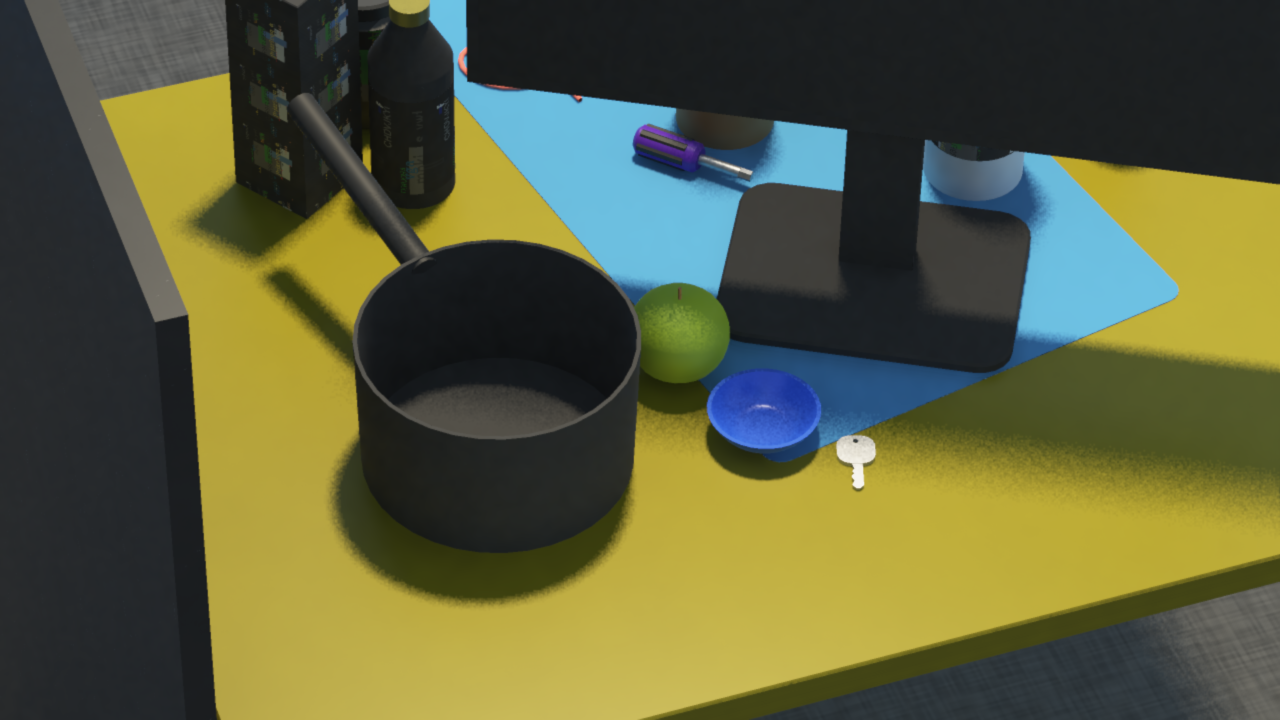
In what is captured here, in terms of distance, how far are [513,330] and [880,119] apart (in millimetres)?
304

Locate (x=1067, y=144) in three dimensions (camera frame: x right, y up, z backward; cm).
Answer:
(30.4, 15.3, -323.3)

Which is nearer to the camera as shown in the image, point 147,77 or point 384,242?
point 384,242

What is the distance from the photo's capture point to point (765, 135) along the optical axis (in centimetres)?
347.4

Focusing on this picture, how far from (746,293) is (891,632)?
338mm

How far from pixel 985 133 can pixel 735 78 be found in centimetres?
18.2

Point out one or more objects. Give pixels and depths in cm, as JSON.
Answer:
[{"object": "screwdriver", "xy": [680, 152], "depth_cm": 343.0}, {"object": "key", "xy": [856, 456], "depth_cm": 322.7}]

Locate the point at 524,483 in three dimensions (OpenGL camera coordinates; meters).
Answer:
(-0.079, -0.085, -3.110)

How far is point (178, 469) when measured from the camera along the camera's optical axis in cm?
272.1

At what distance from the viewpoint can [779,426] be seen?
3245mm

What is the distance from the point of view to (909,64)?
3.207 m

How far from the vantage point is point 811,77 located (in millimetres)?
3231

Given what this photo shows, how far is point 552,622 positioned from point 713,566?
0.124m

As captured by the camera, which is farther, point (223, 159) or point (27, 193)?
point (223, 159)

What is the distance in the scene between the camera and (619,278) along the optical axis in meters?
3.359

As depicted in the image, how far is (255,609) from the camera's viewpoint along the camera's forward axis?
3116 mm

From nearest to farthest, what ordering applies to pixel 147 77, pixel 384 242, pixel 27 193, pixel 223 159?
pixel 27 193, pixel 384 242, pixel 223 159, pixel 147 77

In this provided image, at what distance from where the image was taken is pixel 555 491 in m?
3.126
